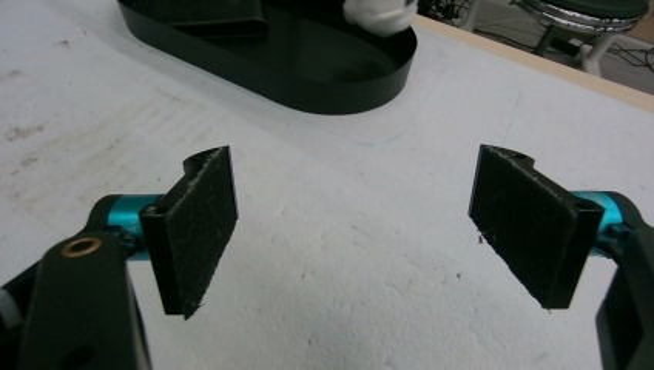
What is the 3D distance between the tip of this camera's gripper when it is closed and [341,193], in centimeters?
10.3

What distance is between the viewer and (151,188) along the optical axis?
8.10 inches

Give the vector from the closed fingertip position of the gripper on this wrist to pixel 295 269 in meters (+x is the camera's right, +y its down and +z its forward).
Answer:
(-0.026, 0.039, 0.069)

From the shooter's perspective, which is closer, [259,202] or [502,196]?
[502,196]

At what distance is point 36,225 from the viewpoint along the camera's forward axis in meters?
0.184

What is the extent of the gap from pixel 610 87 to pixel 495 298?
0.291 meters

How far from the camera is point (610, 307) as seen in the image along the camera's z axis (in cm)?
6.9

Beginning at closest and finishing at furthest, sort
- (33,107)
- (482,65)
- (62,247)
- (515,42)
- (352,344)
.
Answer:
1. (62,247)
2. (352,344)
3. (33,107)
4. (482,65)
5. (515,42)

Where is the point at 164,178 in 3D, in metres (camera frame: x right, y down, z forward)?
(-0.102, -0.004, 0.211)

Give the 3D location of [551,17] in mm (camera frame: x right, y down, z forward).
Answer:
(533, -396, 788)

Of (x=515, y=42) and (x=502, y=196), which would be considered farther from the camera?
(x=515, y=42)

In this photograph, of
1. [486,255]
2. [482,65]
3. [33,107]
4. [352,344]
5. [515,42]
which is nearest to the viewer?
[352,344]

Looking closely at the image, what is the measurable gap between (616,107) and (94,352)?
40.2 centimetres

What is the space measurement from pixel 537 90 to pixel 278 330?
0.308 meters

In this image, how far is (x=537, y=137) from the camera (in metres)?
0.266

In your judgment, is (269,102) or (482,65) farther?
(482,65)

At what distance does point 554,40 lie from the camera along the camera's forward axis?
1692mm

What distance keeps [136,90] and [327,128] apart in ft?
0.507

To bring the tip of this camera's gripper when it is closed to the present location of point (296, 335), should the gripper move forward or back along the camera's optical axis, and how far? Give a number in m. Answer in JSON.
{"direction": "forward", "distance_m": 0.048}

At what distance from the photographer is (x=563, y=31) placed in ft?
5.494

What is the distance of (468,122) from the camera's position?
27.1 centimetres

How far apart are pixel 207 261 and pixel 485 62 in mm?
338

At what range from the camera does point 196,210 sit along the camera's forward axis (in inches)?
3.26

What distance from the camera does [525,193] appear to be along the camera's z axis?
0.086 meters

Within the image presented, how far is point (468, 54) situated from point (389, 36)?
3.42 inches

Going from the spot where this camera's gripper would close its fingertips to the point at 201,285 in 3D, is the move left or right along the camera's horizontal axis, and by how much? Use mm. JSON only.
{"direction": "left", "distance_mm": 40}

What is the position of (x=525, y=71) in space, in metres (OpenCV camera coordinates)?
(0.195, -0.111, 0.327)
